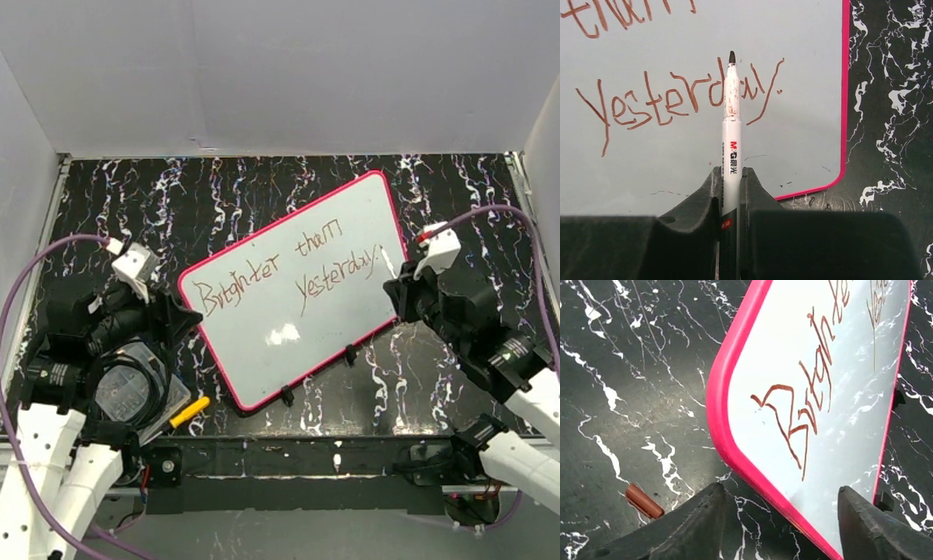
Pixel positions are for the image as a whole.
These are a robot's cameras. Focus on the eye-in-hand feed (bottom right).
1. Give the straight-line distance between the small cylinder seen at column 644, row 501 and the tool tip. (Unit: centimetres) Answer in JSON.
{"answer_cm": 21.8}
